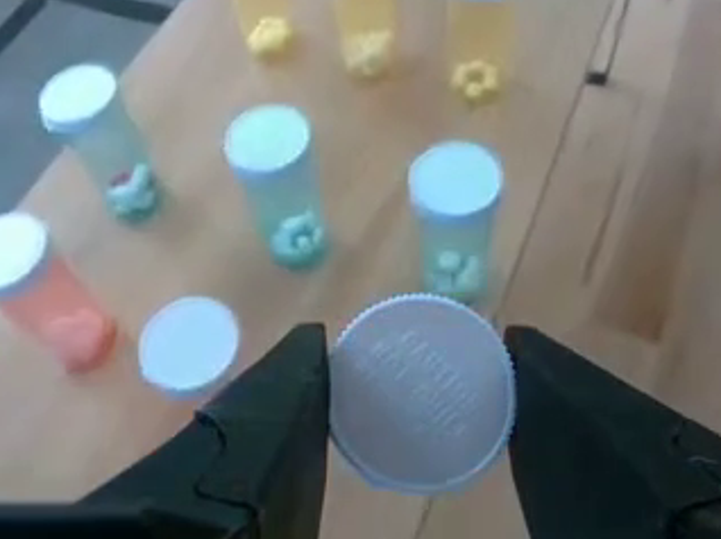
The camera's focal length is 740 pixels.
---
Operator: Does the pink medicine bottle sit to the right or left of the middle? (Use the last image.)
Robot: Left
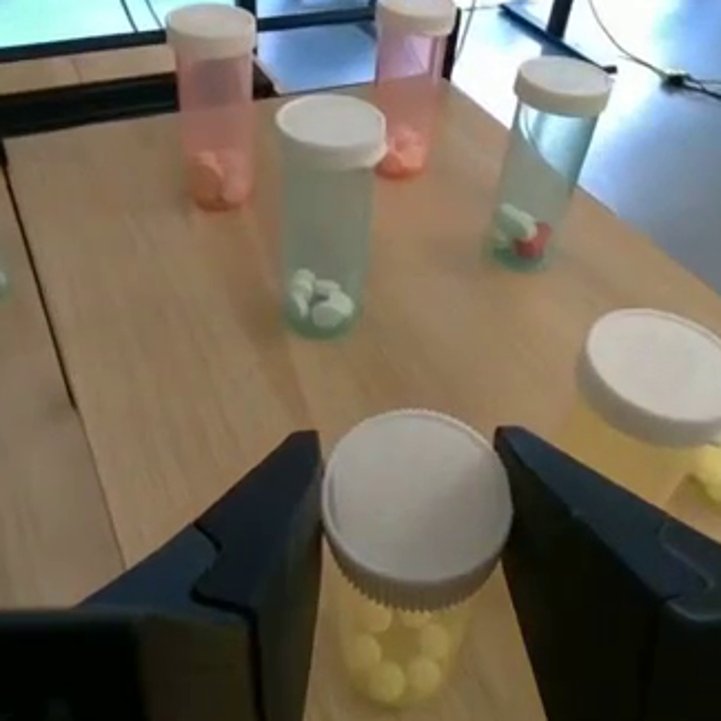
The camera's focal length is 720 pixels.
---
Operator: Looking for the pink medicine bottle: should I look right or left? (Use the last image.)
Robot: Left
